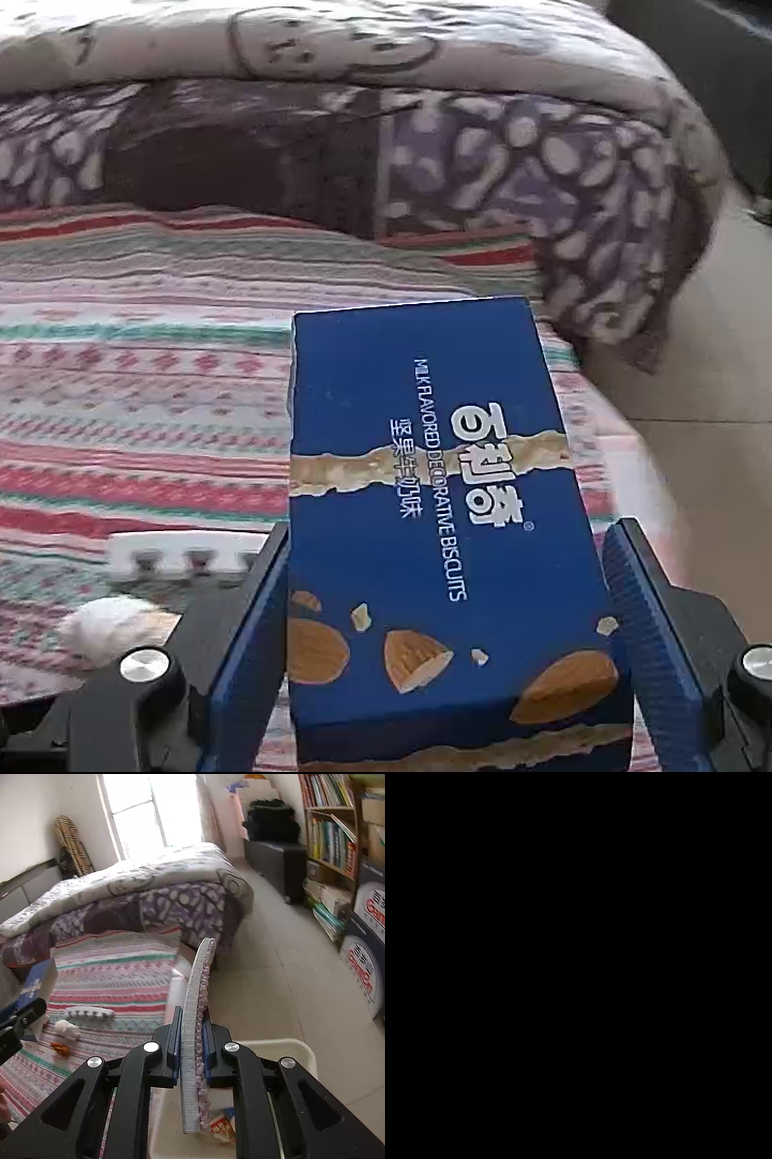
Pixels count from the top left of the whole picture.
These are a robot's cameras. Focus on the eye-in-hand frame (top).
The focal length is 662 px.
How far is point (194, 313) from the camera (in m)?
0.44
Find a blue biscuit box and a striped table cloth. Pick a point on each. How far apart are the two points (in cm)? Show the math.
Blue biscuit box: pixel (444, 556), depth ≈ 10.9 cm
Striped table cloth: pixel (64, 395), depth ≈ 36.9 cm
Gap in the image plane ≈ 24.9 cm
Depth gap = 36.9 - 10.9 = 26.0 cm
Distance = √(gap in the image plane² + depth gap²) = √(24.9² + 26.0²) = 36.0 cm
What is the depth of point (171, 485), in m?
0.33
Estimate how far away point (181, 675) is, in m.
0.07
